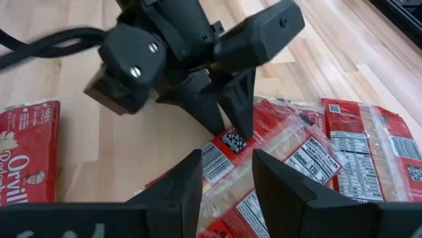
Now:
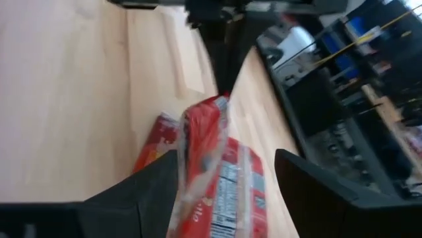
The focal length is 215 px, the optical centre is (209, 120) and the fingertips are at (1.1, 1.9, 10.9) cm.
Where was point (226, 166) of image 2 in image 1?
[348, 138]
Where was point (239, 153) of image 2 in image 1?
[363, 116]
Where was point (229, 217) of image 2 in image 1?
[373, 199]
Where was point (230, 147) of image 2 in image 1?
[347, 113]
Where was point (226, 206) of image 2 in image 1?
[364, 186]
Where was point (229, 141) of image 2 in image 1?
[342, 105]
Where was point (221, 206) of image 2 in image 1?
[357, 187]
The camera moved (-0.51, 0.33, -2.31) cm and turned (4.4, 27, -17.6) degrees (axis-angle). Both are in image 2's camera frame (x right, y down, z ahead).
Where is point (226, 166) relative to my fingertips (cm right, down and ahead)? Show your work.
Match in image 1: (348, 138)
Lens distortion: small
With the camera's turn undone = (348, 138) rotated by (-4.4, -27, 17.6) degrees = (221, 172)
Shift in y = 172 - 166 = 6 px, too small to triangulate
Depth ~ 30.9 cm
Right of the camera = (x - centre x) * depth / focal length = (226 - 209) * 30.9 / 215 = 2.4 cm
Down from the camera = (y - centre y) * depth / focal length = (166 - 120) * 30.9 / 215 = 6.6 cm
Offset = (right, down, depth) - fingertips = (2.4, 6.6, 30.9) - (1.1, 1.9, 10.9) = (1.3, 4.7, 20.0) cm
Between the fingers? no
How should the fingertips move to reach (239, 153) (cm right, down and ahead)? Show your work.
Match in image 1: (363, 116)
Lens distortion: small
With the camera's turn undone = (363, 116) rotated by (-4.4, -27, 17.6) degrees = (236, 157)
Shift in y = 157 - 153 = 4 px, too small to triangulate
Depth ~ 34.0 cm
Right of the camera = (x - centre x) * depth / focal length = (239 - 209) * 34.0 / 215 = 4.7 cm
Down from the camera = (y - centre y) * depth / focal length = (153 - 120) * 34.0 / 215 = 5.2 cm
Offset = (right, down, depth) - fingertips = (4.7, 5.2, 34.0) - (1.1, 1.9, 10.9) = (3.6, 3.3, 23.1) cm
Between the fingers? no
